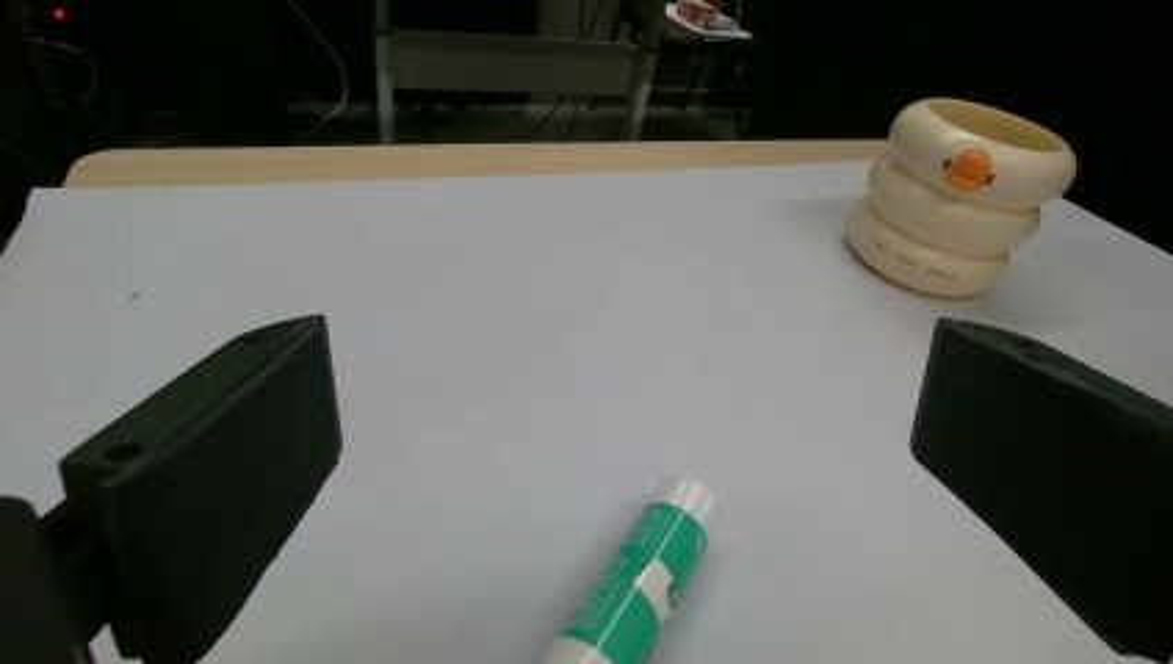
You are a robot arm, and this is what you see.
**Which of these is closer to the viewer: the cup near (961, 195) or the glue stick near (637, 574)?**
The nearer one is the glue stick.

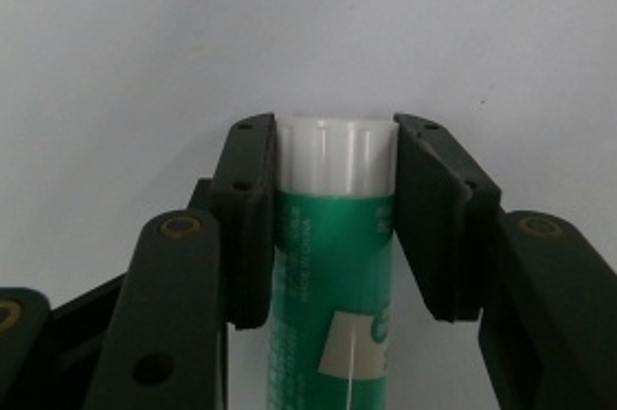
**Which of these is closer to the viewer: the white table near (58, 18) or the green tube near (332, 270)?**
The nearer one is the green tube.

